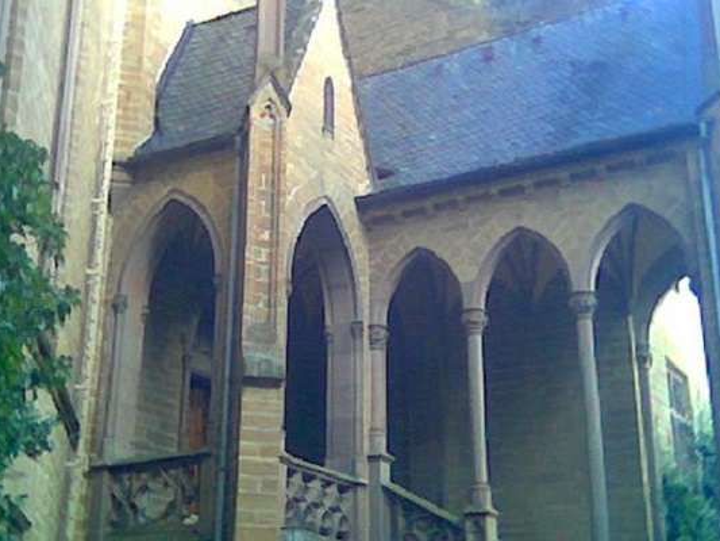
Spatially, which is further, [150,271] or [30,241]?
[150,271]

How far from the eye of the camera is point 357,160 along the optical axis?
16.3 metres

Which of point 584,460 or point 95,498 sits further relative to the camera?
point 584,460

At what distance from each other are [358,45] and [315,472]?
11.8 m

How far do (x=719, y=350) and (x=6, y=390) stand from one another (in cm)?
1048

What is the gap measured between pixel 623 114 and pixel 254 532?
24.4 feet

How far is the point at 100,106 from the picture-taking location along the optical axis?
14920mm

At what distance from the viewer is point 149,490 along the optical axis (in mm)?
13519

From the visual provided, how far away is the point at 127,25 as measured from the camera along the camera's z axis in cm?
1686

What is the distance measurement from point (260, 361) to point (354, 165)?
4.27m

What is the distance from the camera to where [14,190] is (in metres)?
5.27

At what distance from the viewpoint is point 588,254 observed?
15462 millimetres

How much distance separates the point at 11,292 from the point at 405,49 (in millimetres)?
18382

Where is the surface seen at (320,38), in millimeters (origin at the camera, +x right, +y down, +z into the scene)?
(-470, -2779, 15690)

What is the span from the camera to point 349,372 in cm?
1527

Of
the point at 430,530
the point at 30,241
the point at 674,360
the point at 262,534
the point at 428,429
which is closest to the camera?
the point at 30,241

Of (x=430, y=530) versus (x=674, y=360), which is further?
(x=674, y=360)

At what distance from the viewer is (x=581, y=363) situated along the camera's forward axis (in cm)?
1527

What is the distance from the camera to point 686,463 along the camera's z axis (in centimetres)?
2137

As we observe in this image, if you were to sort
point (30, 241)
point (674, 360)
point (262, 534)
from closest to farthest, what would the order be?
point (30, 241) < point (262, 534) < point (674, 360)

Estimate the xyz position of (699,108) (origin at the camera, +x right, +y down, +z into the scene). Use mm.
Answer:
(3930, -1872, 15241)

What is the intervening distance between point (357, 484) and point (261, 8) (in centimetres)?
533

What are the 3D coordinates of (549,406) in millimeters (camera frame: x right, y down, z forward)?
(2492, 1790, 17295)
